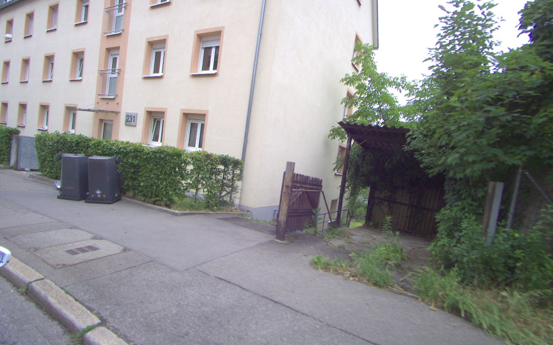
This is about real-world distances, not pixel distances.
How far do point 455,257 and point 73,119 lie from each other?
17413 mm

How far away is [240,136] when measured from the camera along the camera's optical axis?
8712mm

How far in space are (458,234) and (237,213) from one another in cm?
513

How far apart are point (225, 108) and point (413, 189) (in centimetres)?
687

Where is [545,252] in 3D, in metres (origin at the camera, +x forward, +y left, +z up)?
(3.08, -2.91, -0.76)

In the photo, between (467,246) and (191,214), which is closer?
(467,246)

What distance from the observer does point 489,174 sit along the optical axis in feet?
13.2

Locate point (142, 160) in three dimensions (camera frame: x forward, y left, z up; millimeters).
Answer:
(6603, 3142, 439)

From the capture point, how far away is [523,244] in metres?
3.25

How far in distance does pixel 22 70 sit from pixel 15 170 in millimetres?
10429

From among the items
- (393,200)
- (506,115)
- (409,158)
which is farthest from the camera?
(393,200)

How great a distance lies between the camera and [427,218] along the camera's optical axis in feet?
33.1

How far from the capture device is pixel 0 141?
37.5 feet

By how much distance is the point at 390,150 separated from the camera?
8756 mm

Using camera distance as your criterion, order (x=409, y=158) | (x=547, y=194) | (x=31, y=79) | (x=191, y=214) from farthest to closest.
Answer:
(x=31, y=79), (x=409, y=158), (x=191, y=214), (x=547, y=194)

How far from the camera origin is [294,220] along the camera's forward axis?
224 inches

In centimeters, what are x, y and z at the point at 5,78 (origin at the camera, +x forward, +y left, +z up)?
(1920, 1838, 662)

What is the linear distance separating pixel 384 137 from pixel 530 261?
14.2 feet

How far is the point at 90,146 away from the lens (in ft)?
26.7

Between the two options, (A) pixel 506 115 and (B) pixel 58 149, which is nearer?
(A) pixel 506 115

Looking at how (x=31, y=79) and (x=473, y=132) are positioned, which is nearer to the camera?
(x=473, y=132)

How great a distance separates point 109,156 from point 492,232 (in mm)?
8019

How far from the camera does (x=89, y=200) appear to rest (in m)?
6.49
